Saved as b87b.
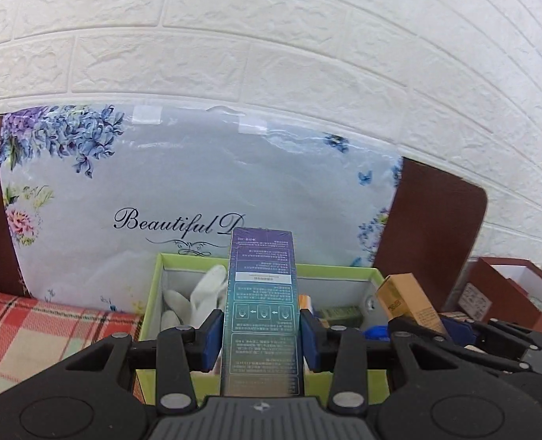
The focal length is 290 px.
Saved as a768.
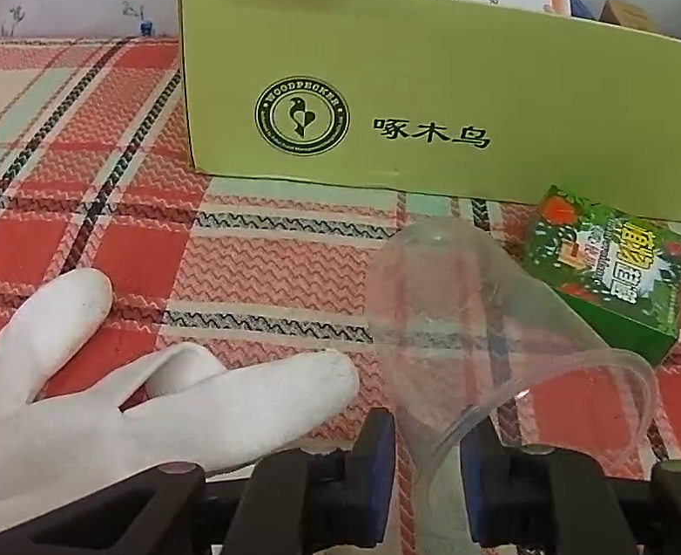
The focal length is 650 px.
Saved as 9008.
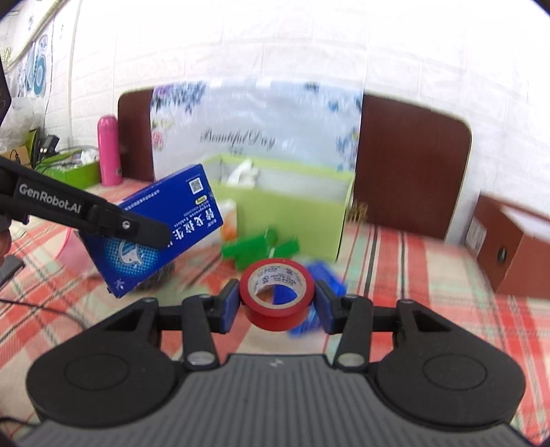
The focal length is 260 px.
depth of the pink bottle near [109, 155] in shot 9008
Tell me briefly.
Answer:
About 56.8 centimeters.
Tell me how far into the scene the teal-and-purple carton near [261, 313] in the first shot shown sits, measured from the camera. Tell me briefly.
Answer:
Roughly 13.6 centimeters from the viewpoint.
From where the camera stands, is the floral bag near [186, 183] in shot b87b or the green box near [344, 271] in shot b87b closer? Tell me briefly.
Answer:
That would be the floral bag.
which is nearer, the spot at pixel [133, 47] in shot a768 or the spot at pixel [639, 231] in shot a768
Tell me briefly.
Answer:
I'd say the spot at pixel [639, 231] in shot a768.
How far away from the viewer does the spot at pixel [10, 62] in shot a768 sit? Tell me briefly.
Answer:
The depth is 33.8 centimeters.
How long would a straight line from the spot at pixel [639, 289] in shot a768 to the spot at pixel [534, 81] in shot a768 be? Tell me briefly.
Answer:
Approximately 8.6 centimeters.
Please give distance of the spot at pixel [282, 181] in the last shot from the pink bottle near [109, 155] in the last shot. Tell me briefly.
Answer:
roughly 48.1 centimeters
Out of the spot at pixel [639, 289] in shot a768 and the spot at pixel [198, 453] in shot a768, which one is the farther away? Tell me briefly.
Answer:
The spot at pixel [639, 289] in shot a768 lies farther out.
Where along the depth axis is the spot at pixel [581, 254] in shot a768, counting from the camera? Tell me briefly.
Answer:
The spot at pixel [581, 254] in shot a768 sits about 22.3 centimeters away.
